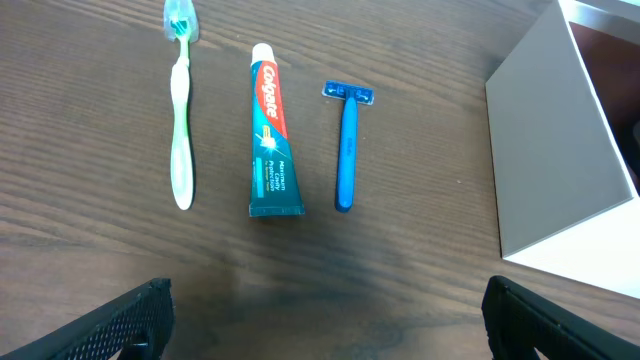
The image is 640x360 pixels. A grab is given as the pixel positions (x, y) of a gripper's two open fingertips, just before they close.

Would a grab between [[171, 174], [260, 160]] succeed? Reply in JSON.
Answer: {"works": false, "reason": "finger_hits_object"}

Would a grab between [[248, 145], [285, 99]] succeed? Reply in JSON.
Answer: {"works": false, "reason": "finger_hits_object"}

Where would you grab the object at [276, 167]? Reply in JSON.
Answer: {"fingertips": [[236, 124], [297, 125]]}

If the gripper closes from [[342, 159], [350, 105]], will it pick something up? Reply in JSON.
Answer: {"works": false, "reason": "finger_hits_object"}

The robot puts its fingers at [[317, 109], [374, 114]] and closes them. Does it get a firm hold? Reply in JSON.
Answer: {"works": true}

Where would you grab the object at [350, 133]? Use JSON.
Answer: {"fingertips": [[323, 150], [367, 158]]}

